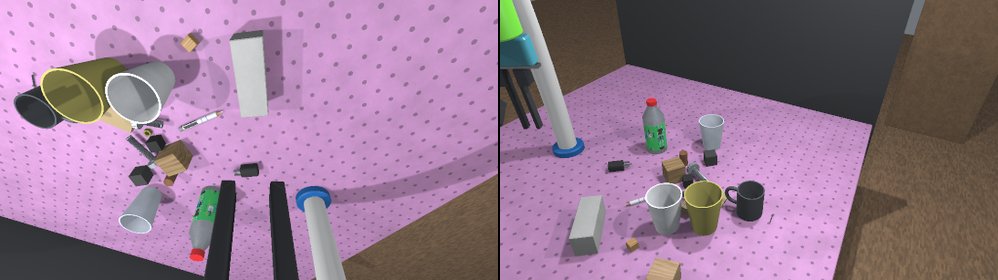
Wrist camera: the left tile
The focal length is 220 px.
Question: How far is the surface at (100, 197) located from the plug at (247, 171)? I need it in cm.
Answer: 47.0 cm

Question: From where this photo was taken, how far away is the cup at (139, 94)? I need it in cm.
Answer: 39.2 cm

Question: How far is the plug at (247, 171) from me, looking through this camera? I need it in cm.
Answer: 51.0 cm

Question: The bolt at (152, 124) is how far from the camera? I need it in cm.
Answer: 45.1 cm

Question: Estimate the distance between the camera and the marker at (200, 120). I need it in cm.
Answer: 45.6 cm

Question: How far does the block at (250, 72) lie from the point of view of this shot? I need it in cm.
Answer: 34.1 cm

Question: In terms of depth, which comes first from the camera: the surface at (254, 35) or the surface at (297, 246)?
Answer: the surface at (254, 35)

